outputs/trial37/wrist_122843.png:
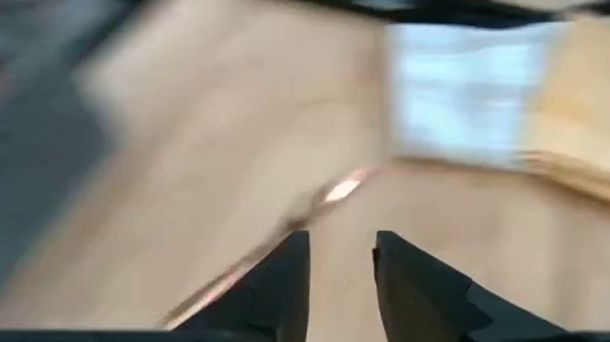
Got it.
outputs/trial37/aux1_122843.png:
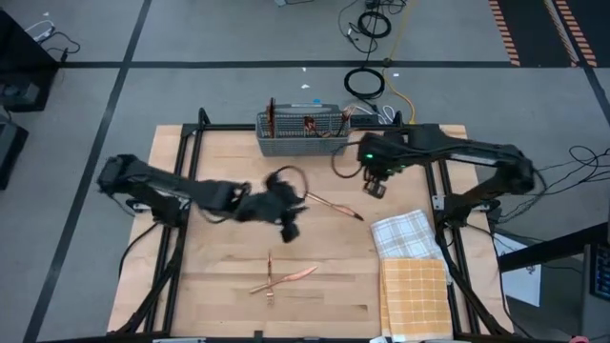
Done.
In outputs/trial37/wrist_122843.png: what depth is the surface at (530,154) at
14.9 inches.
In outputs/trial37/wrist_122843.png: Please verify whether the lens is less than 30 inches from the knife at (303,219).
Yes.
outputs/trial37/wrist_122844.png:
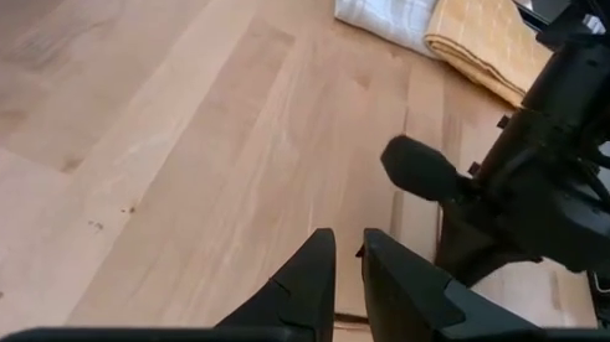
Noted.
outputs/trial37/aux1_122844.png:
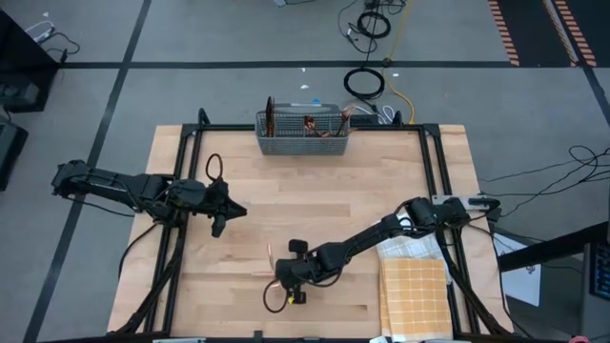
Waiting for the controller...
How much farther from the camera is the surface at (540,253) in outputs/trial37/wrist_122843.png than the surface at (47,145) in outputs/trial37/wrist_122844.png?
2.2 inches.
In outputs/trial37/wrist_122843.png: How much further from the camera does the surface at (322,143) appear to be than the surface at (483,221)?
2.3 inches.
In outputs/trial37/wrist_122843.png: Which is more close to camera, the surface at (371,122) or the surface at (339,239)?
The surface at (339,239).
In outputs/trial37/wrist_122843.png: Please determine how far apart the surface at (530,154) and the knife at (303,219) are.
8.8 inches.
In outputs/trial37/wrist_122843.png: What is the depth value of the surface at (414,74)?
16.9 inches.
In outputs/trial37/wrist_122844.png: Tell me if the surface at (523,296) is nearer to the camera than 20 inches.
Yes.
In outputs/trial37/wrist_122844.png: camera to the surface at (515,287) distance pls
14.5 inches.
